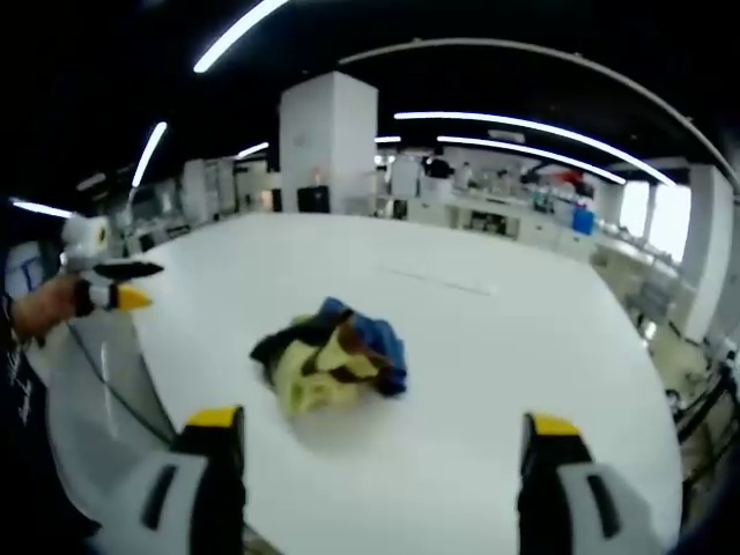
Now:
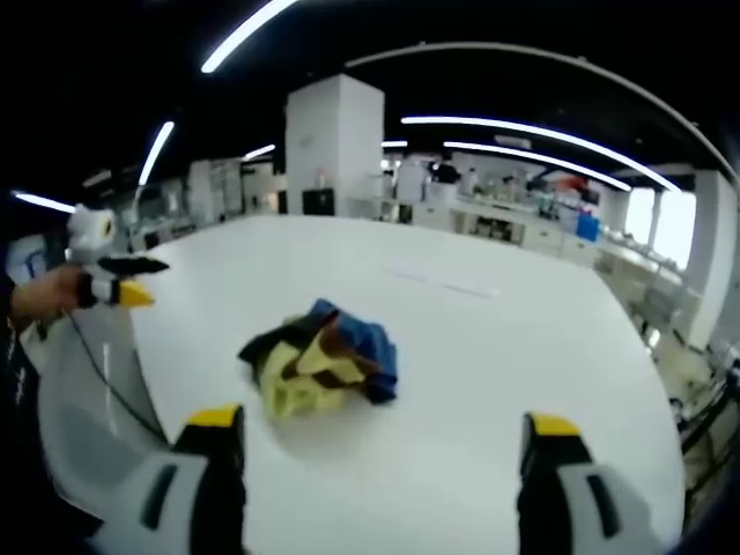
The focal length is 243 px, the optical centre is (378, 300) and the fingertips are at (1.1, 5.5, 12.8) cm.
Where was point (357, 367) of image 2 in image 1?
[370, 362]
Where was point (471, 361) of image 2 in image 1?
[474, 355]
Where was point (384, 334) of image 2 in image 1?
[391, 330]
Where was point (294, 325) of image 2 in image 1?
[306, 324]
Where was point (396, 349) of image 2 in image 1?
[403, 345]
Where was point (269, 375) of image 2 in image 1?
[286, 372]
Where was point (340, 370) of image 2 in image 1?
[355, 365]
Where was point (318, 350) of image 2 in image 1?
[337, 347]
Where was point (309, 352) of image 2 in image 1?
[327, 348]
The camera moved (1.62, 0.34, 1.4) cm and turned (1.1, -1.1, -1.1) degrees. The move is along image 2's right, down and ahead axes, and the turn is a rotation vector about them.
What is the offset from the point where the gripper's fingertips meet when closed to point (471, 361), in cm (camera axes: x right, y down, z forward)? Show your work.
Match in image 1: (474, 355)
Lens distortion: small
Without the rotation = (474, 355) rotated by (-1.1, 1.1, 1.1) degrees = (479, 362)
Parallax in x = 479 - 471 = 8 px, too small to triangulate
Depth by eye ≈ 33.0 cm
Right of the camera ≈ 13.5 cm
Down from the camera ≈ 8.8 cm
Offset = (right, down, depth) - fingertips = (13.5, 8.8, 33.0) - (1.1, 5.5, 12.8) = (12.4, 3.3, 20.2) cm
Would the fingertips close on that exact spot? no
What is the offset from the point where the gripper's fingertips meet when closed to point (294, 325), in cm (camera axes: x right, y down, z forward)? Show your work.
Match in image 1: (306, 324)
Lens distortion: too large to triangulate
Depth by eye ≈ 25.1 cm
Right of the camera ≈ -9.1 cm
Down from the camera ≈ 2.7 cm
Offset = (right, down, depth) - fingertips = (-9.1, 2.7, 25.1) - (1.1, 5.5, 12.8) = (-10.2, -2.8, 12.3) cm
Would the fingertips close on that exact spot? no
